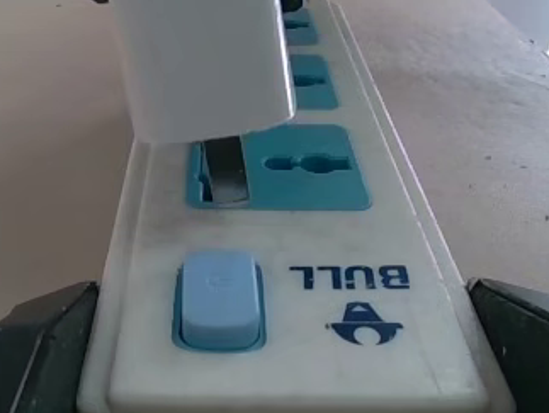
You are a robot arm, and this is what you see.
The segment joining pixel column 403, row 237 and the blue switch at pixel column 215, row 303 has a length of 4 centimeters.
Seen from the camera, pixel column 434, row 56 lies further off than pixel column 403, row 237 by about 16 centimeters.
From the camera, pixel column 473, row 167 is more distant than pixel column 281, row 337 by 11 centimeters.
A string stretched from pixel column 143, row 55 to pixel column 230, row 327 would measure 4 centimeters.
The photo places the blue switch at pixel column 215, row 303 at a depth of 9 centimeters.
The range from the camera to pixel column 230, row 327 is 9 centimeters.
